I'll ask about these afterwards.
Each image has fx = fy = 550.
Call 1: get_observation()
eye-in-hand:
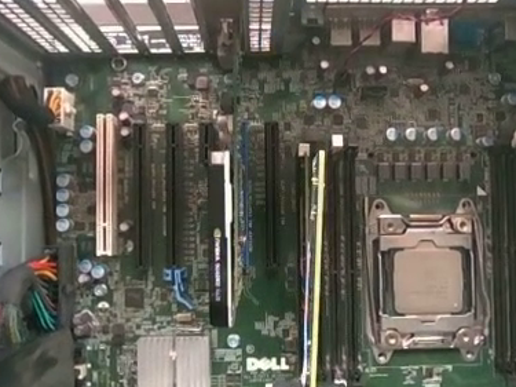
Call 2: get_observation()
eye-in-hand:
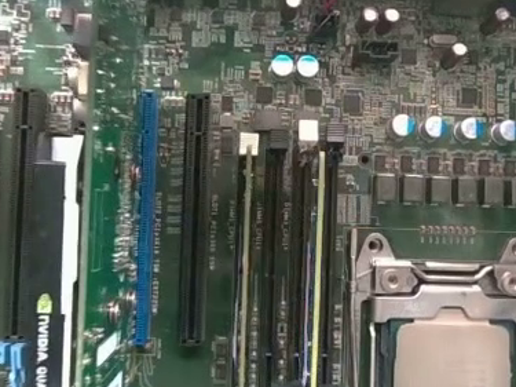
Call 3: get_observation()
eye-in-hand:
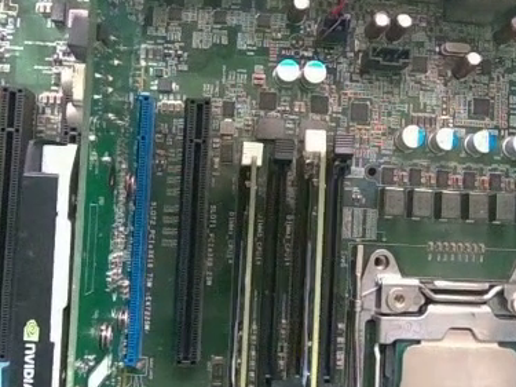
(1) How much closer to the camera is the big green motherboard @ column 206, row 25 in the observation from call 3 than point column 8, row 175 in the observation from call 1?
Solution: 10.3 cm.
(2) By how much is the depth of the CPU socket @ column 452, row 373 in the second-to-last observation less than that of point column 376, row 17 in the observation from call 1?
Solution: 13.1 cm.
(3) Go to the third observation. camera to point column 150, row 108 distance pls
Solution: 18.7 cm.
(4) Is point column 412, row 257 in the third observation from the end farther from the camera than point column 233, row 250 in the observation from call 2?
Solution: Yes.
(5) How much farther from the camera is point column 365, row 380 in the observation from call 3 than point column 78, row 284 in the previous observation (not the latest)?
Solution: 5.6 cm.
